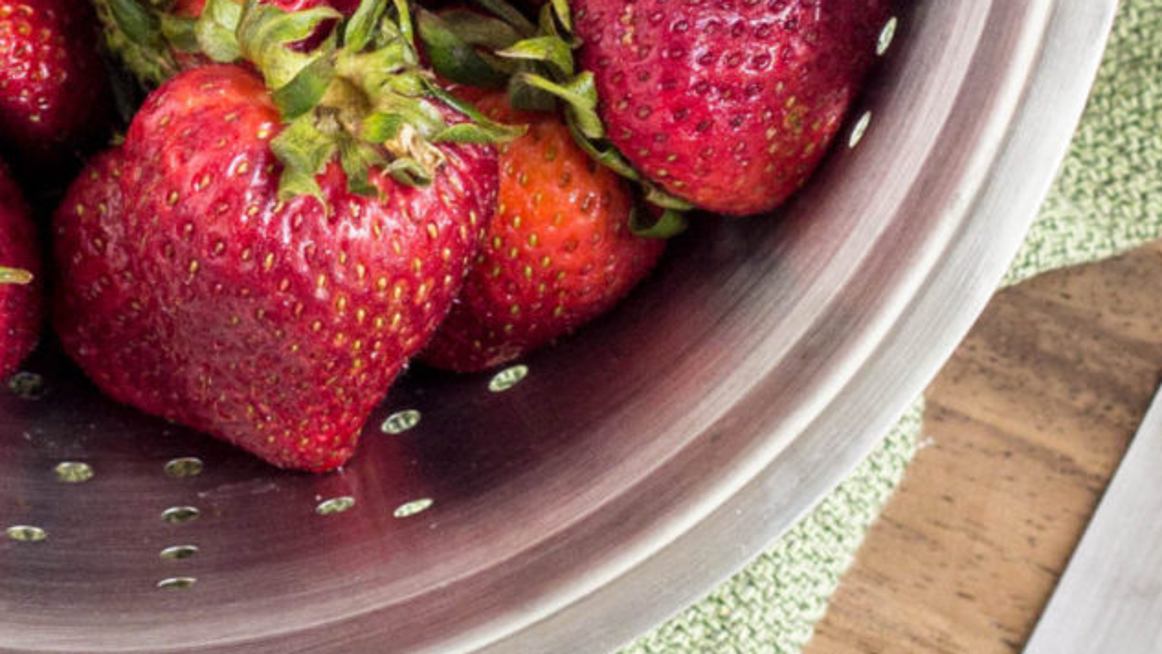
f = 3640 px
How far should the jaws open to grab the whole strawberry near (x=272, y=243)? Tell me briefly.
A grasp on the whole strawberry near (x=272, y=243) requires a jaw opening of about 5.0 cm.

